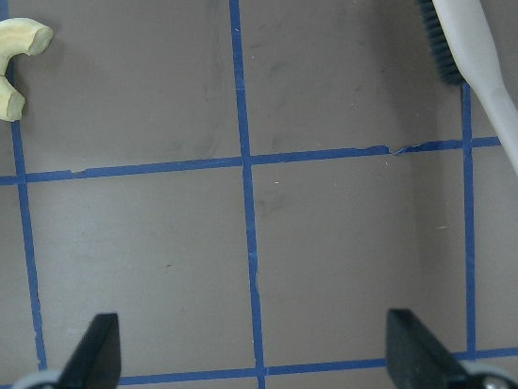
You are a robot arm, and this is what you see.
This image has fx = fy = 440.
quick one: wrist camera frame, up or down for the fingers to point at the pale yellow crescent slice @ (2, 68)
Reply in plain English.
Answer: Looks like up.
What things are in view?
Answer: A white brush with dark bristles, a pale yellow curved object, dark gripper tips, and a grey surface with a grid of blue lines.
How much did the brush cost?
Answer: Can't tell from the photo.
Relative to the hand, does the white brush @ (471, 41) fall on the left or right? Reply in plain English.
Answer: Right, I think.
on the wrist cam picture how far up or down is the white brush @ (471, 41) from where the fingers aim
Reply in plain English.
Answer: Go 149 millimetres up.
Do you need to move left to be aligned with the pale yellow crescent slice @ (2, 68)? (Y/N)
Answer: Y.
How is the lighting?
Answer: The lighting is soft and fairly dim, with faint shadows on the surface.
